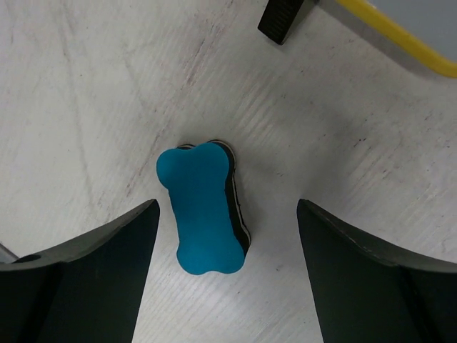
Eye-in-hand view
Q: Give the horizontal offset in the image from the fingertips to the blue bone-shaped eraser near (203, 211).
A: left: 1.2 cm
